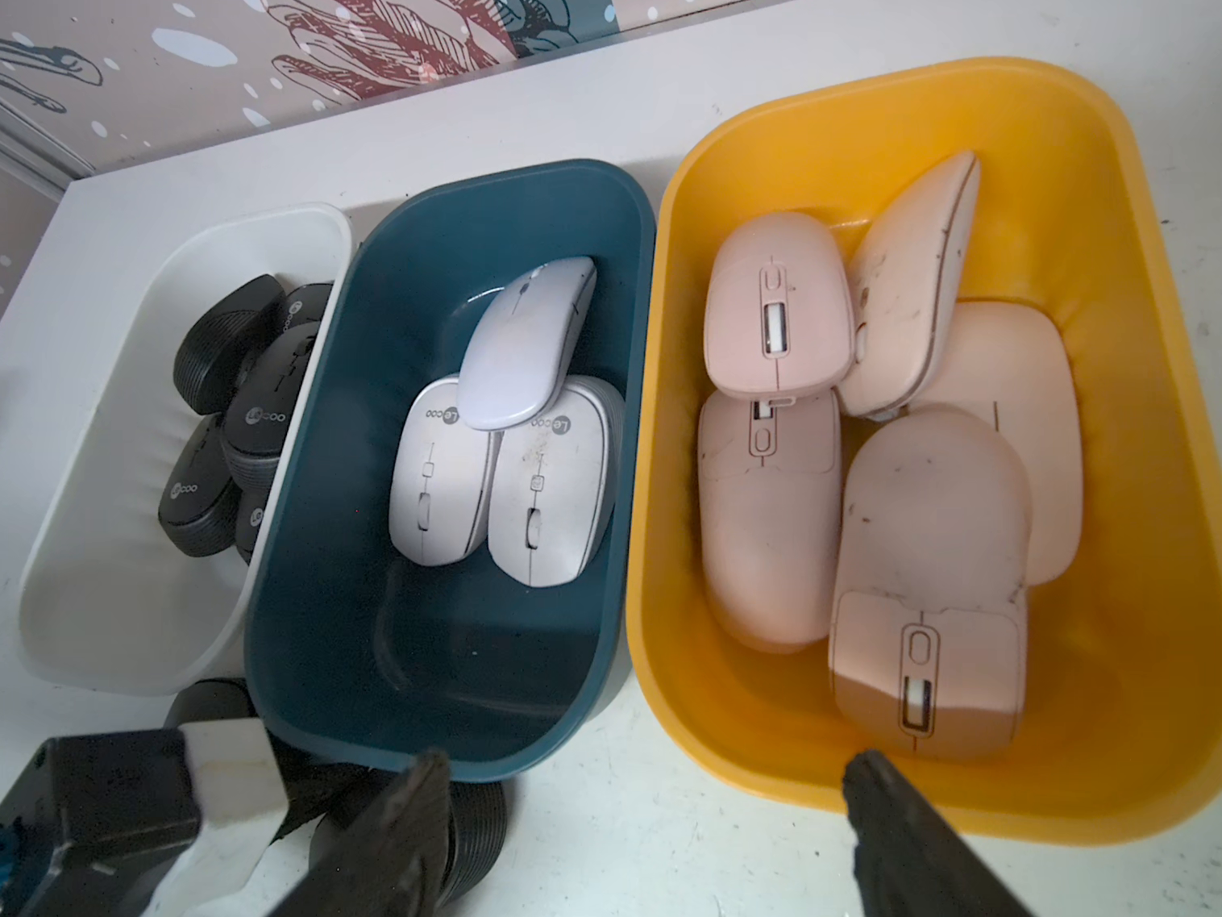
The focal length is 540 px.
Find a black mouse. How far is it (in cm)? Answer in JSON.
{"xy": [263, 406], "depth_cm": 27.3}
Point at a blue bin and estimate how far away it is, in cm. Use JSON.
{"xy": [397, 658], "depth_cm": 27.0}
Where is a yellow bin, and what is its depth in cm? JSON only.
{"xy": [1128, 748], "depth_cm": 15.1}
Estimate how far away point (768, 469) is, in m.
0.209
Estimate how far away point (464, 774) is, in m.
0.178
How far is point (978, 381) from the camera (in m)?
0.208
